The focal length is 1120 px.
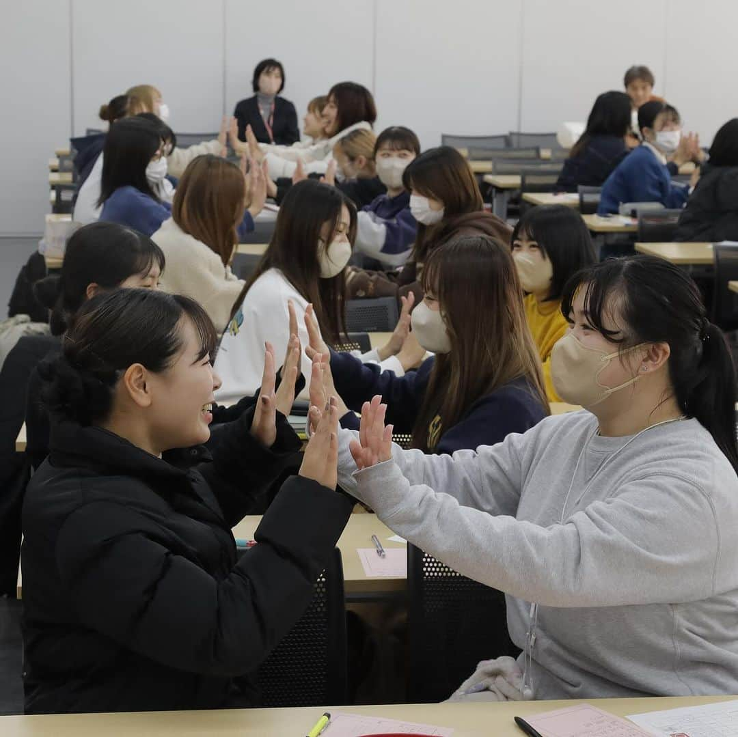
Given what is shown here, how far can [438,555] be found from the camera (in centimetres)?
164

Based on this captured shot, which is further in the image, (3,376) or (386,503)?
(3,376)

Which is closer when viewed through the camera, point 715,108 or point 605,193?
point 605,193

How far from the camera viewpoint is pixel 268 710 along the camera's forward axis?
5.26 ft

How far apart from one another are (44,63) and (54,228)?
5838 millimetres

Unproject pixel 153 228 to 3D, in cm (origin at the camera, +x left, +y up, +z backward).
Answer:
(94, 61, -490)

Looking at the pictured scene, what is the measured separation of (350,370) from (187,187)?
1.57 meters

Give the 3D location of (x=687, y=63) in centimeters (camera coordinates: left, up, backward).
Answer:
(-334, 320, -1177)

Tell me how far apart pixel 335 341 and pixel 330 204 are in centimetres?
46

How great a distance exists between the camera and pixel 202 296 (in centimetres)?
428

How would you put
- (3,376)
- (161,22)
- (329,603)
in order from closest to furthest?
(329,603) → (3,376) → (161,22)

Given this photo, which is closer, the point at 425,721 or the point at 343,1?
the point at 425,721

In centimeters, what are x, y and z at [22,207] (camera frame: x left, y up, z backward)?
(338, 157, -1095)

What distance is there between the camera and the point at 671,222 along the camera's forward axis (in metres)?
6.87

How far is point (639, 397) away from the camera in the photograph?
1.78 metres

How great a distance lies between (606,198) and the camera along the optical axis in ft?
25.0

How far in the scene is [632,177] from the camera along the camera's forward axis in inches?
295

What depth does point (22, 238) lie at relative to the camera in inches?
436

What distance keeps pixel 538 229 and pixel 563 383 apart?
173 cm

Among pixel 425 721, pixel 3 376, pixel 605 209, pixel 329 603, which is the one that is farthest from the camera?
pixel 605 209

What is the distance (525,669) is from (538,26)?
10.5 metres

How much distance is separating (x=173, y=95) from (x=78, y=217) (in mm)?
5841

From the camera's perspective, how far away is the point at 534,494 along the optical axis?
191 cm
